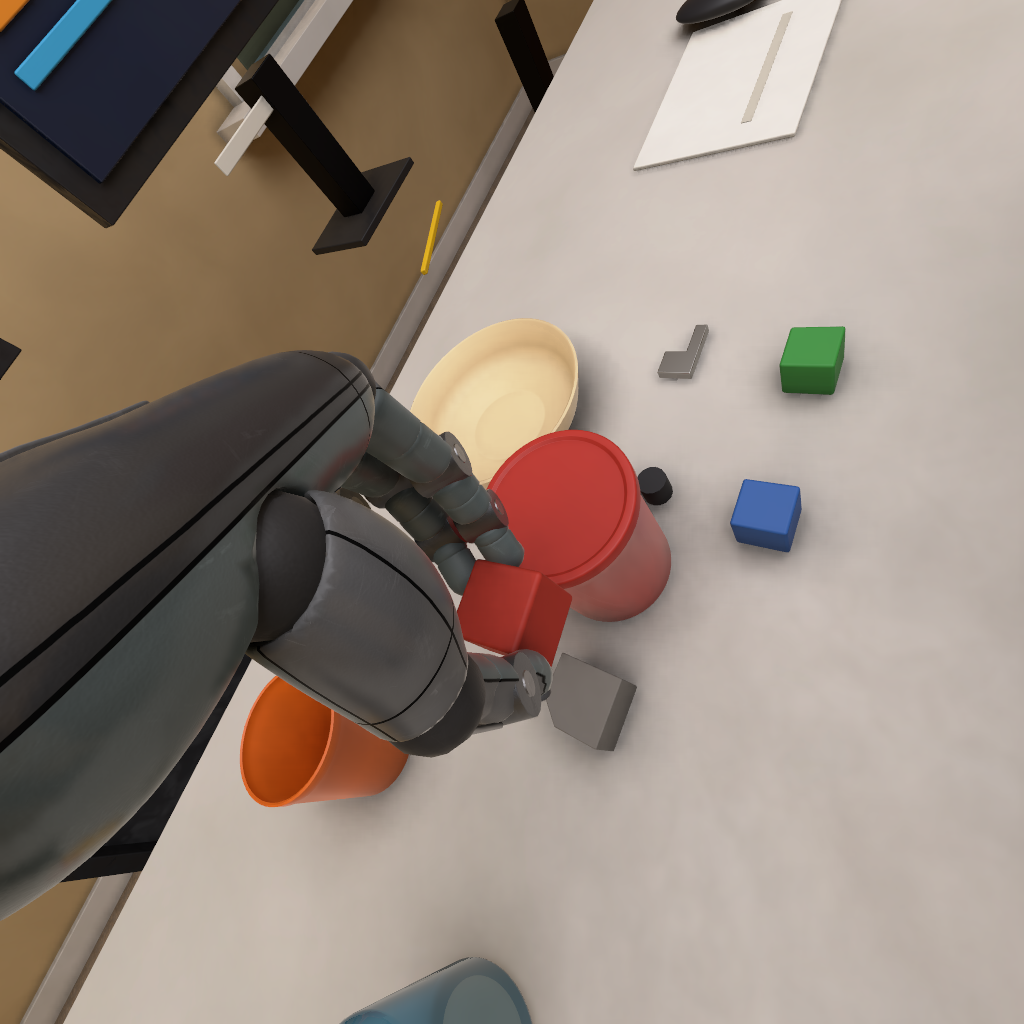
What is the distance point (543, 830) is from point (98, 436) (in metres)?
0.35

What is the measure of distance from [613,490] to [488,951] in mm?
296

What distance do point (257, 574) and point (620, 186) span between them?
0.63 meters

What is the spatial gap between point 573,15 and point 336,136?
47.28 inches

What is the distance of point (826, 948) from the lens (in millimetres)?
247

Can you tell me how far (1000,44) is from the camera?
40.5 centimetres

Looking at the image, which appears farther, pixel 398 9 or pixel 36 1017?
pixel 398 9

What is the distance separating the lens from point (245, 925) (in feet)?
1.34

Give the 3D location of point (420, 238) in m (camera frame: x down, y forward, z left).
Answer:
(-1.063, 1.980, 0.356)

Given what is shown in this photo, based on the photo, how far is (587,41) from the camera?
733mm

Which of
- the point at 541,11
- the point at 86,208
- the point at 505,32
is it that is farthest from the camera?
the point at 541,11

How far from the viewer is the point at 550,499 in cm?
30.0

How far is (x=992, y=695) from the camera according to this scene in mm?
255

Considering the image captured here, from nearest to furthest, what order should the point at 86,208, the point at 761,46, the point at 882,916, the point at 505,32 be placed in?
the point at 882,916 < the point at 761,46 < the point at 86,208 < the point at 505,32

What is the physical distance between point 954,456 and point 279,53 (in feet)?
6.18

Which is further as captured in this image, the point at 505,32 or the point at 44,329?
the point at 44,329

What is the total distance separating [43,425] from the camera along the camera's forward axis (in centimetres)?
121.6

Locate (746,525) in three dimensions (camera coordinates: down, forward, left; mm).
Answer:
(8, 314, -145)

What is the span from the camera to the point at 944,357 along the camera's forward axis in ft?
1.08

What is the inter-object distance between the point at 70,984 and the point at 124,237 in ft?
6.84

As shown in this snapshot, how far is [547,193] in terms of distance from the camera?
0.62 meters

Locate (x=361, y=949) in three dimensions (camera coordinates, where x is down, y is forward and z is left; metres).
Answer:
(0.305, 0.355, 0.105)

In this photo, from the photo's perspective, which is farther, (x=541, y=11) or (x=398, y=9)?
(x=541, y=11)
